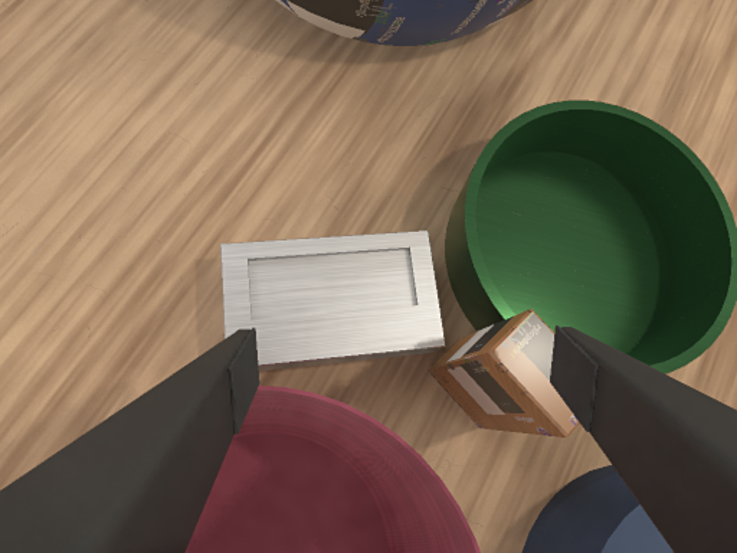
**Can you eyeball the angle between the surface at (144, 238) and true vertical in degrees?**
90°

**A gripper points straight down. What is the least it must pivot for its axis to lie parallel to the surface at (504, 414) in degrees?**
0°

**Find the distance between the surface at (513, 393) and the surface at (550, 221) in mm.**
114mm

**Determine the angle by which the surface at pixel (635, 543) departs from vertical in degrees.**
90°

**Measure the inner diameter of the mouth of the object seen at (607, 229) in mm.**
113mm

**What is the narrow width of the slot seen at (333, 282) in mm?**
25mm

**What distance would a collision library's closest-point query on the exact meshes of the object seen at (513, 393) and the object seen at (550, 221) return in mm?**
6mm

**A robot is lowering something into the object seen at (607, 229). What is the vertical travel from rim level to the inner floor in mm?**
33mm

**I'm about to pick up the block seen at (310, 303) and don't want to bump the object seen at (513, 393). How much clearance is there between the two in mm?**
4mm

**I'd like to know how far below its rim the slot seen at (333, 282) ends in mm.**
3mm

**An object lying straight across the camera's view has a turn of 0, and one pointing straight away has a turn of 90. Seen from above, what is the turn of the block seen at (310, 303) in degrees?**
7°

